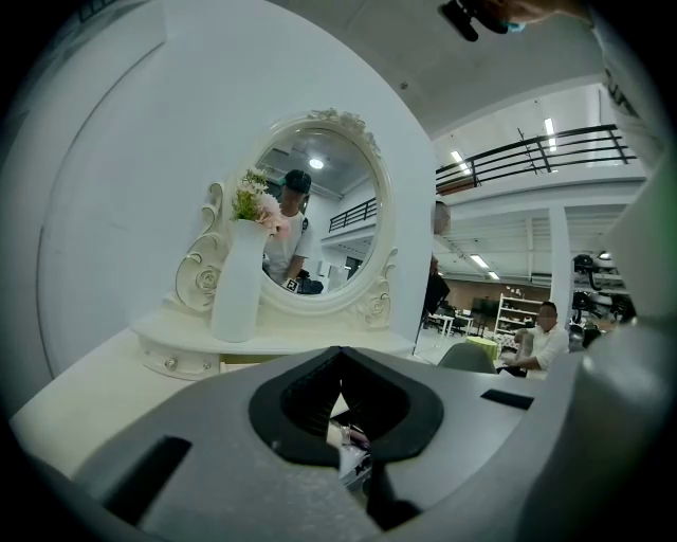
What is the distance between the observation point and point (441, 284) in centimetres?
91.0

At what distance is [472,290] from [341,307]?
735.0 cm

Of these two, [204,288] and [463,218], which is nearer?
[204,288]

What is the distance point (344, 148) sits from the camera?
1.597 feet

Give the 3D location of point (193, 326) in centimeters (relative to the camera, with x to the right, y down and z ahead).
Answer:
(-30.1, 12.0, 25.3)

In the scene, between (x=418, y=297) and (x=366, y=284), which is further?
(x=418, y=297)

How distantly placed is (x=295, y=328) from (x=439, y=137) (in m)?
4.658

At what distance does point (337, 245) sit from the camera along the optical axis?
511 mm

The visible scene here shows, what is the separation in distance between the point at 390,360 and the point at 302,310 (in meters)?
0.363

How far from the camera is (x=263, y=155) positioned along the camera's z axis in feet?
1.176

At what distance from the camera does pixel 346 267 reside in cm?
52.2

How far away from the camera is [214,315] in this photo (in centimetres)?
25.5

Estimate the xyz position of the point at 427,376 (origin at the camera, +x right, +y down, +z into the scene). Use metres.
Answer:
(0.044, 0.052, 0.063)

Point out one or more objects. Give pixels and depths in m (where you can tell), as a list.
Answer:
- vase (238, 281): 0.277 m
- mirror (317, 213)

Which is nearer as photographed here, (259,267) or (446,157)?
(259,267)

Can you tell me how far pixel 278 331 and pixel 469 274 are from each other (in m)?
7.182

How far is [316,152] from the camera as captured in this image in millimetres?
449

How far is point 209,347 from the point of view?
0.216 meters
